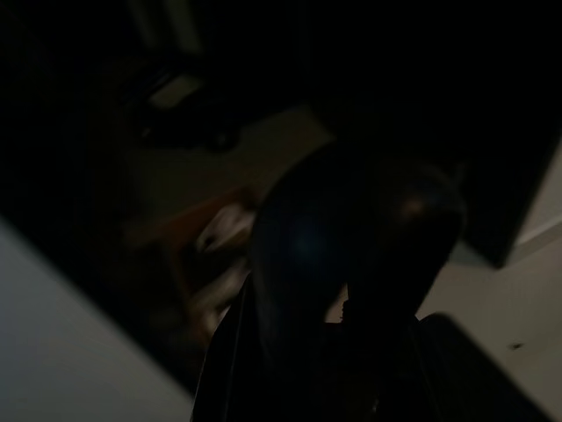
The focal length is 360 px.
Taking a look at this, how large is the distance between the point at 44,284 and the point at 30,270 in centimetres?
2.3

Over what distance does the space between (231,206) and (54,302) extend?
0.65 m

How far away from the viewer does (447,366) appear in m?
0.07

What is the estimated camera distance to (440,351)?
68 millimetres

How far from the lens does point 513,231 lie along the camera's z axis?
81.6 cm

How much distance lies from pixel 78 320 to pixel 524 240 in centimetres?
96.0

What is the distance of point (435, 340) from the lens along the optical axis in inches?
2.74

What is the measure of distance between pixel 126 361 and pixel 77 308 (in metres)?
0.13

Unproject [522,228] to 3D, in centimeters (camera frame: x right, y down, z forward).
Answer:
(56.4, 4.7, 81.2)

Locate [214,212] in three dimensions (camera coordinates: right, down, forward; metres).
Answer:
(-0.183, 0.014, 1.009)

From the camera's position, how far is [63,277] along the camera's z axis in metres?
0.34

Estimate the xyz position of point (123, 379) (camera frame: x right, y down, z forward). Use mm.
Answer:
(-212, 234, 482)

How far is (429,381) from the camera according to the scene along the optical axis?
6.4 centimetres

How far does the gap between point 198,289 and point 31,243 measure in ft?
1.92

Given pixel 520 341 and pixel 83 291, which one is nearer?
pixel 83 291

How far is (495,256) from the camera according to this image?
884mm

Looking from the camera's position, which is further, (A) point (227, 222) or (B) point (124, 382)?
(A) point (227, 222)

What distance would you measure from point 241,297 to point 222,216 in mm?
876

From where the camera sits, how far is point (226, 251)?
901mm

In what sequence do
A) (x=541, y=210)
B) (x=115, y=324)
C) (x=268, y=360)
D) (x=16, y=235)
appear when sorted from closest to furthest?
(x=268, y=360) → (x=16, y=235) → (x=115, y=324) → (x=541, y=210)

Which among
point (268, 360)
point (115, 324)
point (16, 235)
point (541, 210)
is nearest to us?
point (268, 360)

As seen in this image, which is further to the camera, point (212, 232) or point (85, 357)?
point (212, 232)

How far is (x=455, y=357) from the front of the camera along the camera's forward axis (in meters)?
0.07
